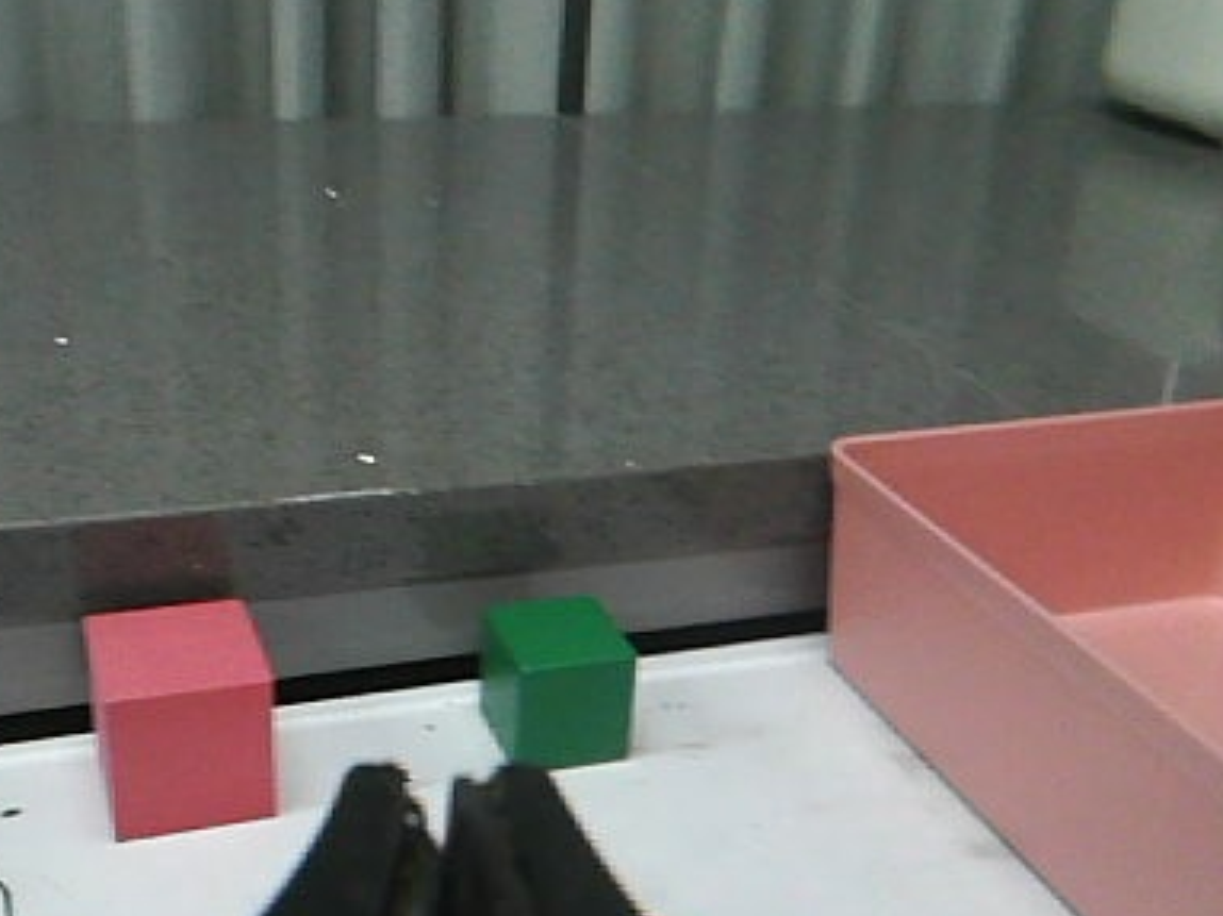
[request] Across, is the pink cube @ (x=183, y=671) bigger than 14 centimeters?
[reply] no
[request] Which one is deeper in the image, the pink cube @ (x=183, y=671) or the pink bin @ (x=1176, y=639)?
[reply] pink bin
